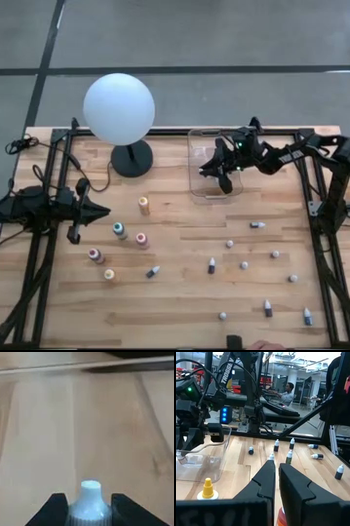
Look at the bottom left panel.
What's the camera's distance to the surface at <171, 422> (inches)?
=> 8.7 inches
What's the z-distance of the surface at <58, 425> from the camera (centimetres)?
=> 22.2 centimetres
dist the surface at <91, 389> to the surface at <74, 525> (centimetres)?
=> 16.2 centimetres
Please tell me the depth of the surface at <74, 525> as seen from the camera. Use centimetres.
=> 9.7 centimetres
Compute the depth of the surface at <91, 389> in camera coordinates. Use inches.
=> 9.8 inches
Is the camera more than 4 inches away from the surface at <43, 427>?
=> yes
